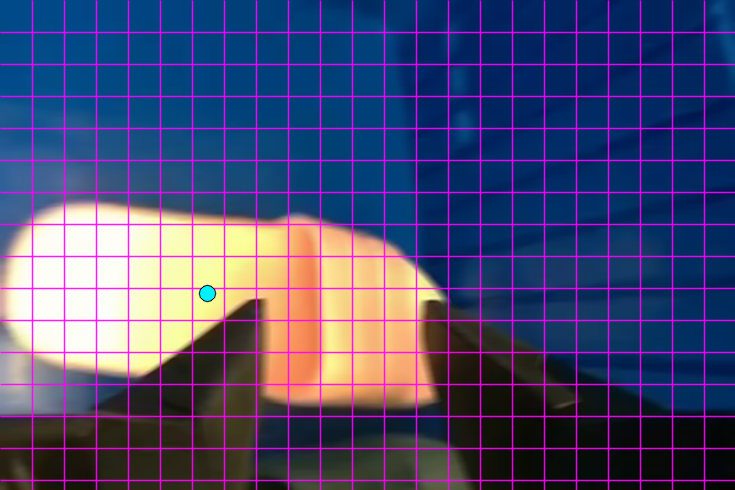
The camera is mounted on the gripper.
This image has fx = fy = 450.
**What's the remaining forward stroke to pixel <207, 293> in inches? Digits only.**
4.2

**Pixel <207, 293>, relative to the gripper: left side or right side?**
left

